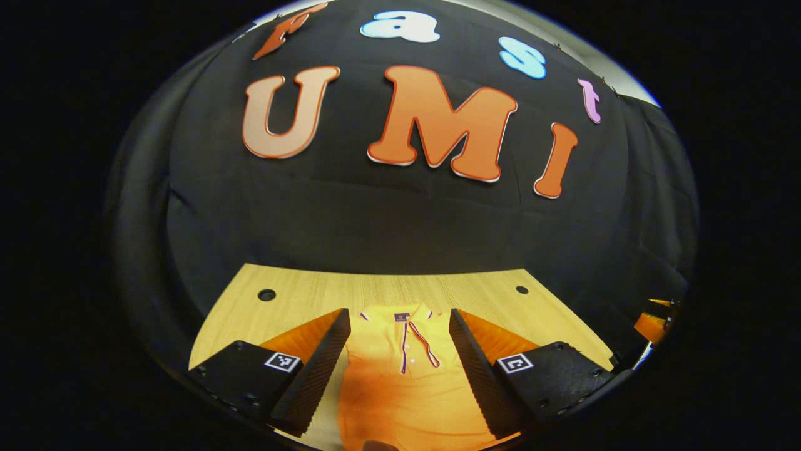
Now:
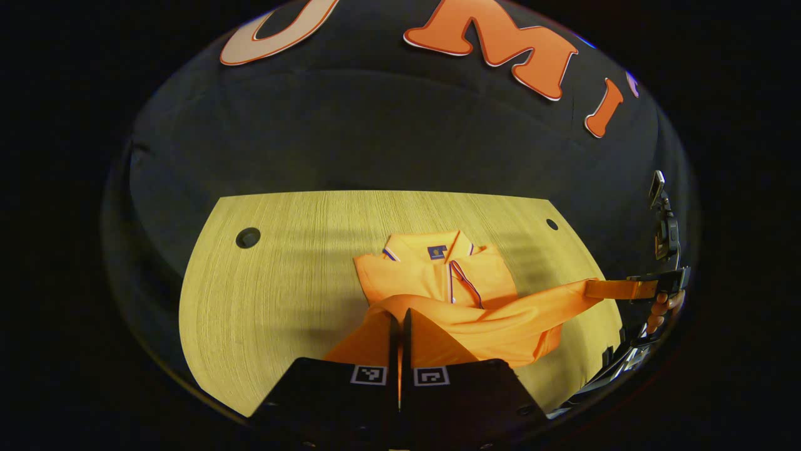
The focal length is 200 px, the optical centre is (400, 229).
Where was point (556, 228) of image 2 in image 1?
[526, 292]
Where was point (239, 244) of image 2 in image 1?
[258, 299]
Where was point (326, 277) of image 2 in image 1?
hidden
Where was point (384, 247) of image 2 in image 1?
[361, 311]
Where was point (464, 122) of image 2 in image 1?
[422, 220]
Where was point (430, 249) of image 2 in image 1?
[396, 315]
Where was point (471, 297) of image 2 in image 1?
[423, 346]
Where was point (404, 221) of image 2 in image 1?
[380, 297]
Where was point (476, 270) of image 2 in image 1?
[430, 328]
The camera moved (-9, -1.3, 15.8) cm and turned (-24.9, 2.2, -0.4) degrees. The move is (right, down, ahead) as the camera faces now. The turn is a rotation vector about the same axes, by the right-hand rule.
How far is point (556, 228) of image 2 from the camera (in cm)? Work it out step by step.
Match in image 1: (526, 292)
Lens distortion: too large to triangulate
Depth by eye ≈ 54.3 cm
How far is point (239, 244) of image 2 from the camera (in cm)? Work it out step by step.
Match in image 1: (258, 299)
Lens distortion: too large to triangulate
Depth by eye ≈ 31.5 cm
